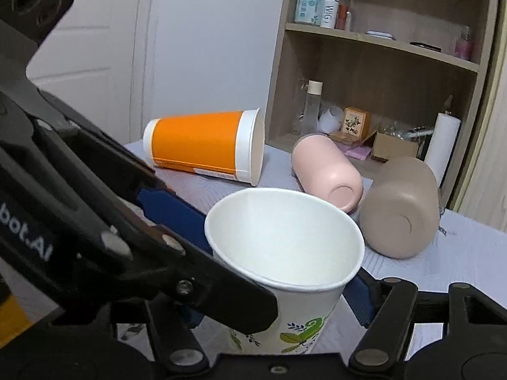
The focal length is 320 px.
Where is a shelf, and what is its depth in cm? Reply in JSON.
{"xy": [379, 43], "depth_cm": 62.1}
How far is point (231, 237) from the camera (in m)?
0.142
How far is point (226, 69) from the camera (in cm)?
119.5
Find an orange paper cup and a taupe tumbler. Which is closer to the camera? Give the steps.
Orange paper cup: at (206, 146), depth ≈ 33.9 cm
Taupe tumbler: at (402, 214), depth ≈ 25.8 cm
Depths: 25.8 < 33.9
Closer to the camera: taupe tumbler
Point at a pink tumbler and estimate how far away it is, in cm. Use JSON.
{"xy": [326, 174], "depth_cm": 32.0}
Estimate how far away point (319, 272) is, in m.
0.149
